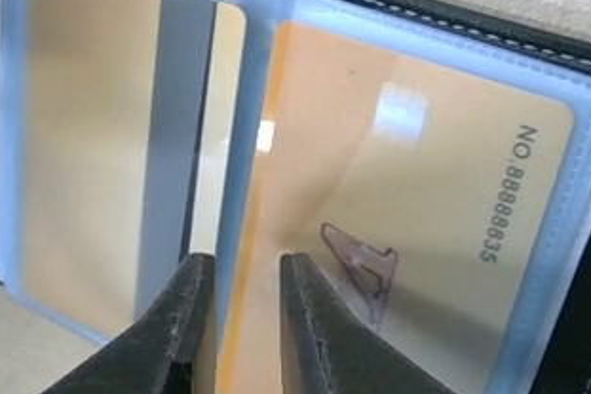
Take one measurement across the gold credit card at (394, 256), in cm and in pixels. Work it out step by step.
True span ≈ 5.4 cm
Opposite edges: (245, 213), (517, 292)
Apparent span = √((517 - 245)² + (292 - 213)²) = 283 px
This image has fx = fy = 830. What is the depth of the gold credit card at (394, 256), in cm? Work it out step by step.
Distance = focal length · true span / apparent span = 830 · 5.4 / 283 = 15.8 cm
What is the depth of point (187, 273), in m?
0.13
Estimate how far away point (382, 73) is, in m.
0.14
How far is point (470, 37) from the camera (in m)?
0.14
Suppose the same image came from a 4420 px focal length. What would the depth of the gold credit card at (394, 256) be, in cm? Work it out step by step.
Distance = focal length · true span / apparent span = 4420 · 5.4 / 283 = 84.3 cm
